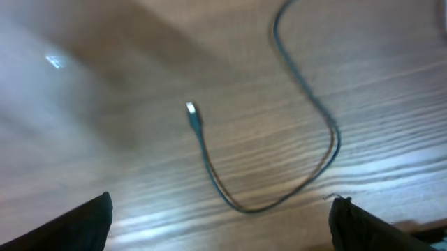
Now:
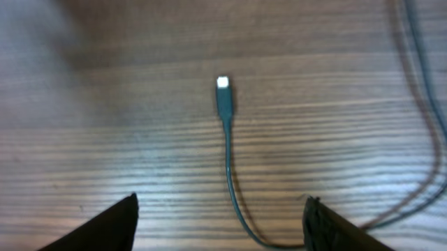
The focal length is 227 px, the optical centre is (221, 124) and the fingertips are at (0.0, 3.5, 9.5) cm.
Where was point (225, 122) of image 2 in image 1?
[197, 132]
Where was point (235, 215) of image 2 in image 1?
[218, 194]
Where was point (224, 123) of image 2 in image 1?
[197, 133]
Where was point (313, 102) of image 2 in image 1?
[248, 111]
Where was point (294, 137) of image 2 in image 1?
[243, 134]
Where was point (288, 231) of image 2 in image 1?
[256, 198]
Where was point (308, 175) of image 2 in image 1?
[257, 156]
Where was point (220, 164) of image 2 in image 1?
[200, 160]
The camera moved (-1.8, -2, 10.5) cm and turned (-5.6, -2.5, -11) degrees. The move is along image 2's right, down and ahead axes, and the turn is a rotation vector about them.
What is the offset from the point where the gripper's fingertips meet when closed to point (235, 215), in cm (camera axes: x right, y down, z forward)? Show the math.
In image 1: (218, 194)
Lens distortion: small
Without the rotation = (218, 194) rotated by (5.6, 2.5, 11) degrees = (217, 170)
Disparity in y = 170 − 215 = -45 px
Pixels from centre = 170 − 124 = 46 px
Depth = (focal length × move down − pixels from centre × move ahead) ÷ disparity = (227 × (-2) − 46 × 10.5) ÷ (-45) = (-454 − 483) ÷ (-45) = -937 ÷ (-45) = 20.8 cm
Right of the camera = (x − centre x) × depth ÷ focal length = (235 − 221) × 20.8 ÷ 227 = 1.3 cm
Down from the camera = (y − centre y) × depth ÷ focal length = (215 − 124) × 20.8 ÷ 227 = 8.3 cm
Offset = (right, down, depth) − fingertips = (1.3, 8.3, 20.8) − (0.0, 3.5, 9.5) = (1.3, 4.8, 11.3) cm
Would the fingertips close on that exact spot? no
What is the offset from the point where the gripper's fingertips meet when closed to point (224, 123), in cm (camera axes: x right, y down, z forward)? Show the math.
In image 1: (197, 133)
Lens distortion: small
Without the rotation = (197, 133) rotated by (5.6, 2.5, 11) degrees = (208, 107)
Disparity in x = 208 − 224 = -16 px
Pixels from centre = 208 − 221 = -13 px
Depth = (focal length × move right − pixels from centre × move ahead) ÷ disparity = (227 × (-1.8) − (-13) × 10.5) ÷ (-16) = (-408.6 − (-136.5)) ÷ (-16) = -272.1 ÷ (-16) = 17.0 cm
Right of the camera = (x − centre x) × depth ÷ focal length = (224 − 221) × 17.0 ÷ 227 = 0.2 cm
Down from the camera = (y − centre y) × depth ÷ focal length = (123 − 124) × 17.0 ÷ 227 = -0.1 cm
Offset = (right, down, depth) − fingertips = (0.2, -0.1, 17.0) − (0.0, 3.5, 9.5) = (0.2, -3.6, 7.5) cm
Would the fingertips close on that exact spot? no
